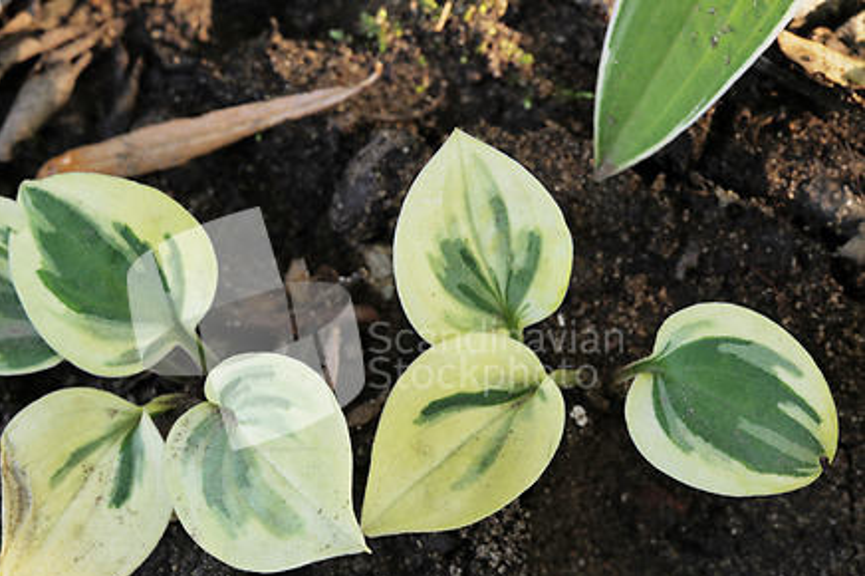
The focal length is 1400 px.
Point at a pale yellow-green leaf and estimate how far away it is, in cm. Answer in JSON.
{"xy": [78, 495], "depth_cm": 31.4}
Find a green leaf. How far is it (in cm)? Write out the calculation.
Location: (479, 245)
Opposite edges: (469, 136), (485, 330)
Span in the image = √((485 - 469)² + (330 - 136)²) = 195 px
True span ≈ 4.4 cm
Distance from the camera = focal length × true span / span in the image = 1400 × 4.4 / 195 = 31.6 cm
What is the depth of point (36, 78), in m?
0.37
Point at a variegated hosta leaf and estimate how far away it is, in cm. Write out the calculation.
Location: (264, 467)
Opposite edges: (239, 356), (288, 569)
Span in the image = √((288 - 239)² + (569 - 356)²) = 219 px
True span ≈ 4.7 cm
Distance from the camera = focal length × true span / span in the image = 1400 × 4.7 / 219 = 30.0 cm
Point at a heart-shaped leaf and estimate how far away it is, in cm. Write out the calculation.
Location: (731, 404)
Opposite edges: (643, 360), (832, 457)
Span in the image = √((832 - 643)² + (457 - 360)²) = 212 px
True span ≈ 4.6 cm
Distance from the camera = focal length × true span / span in the image = 1400 × 4.6 / 212 = 30.4 cm
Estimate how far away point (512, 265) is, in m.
0.32
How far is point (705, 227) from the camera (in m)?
0.35
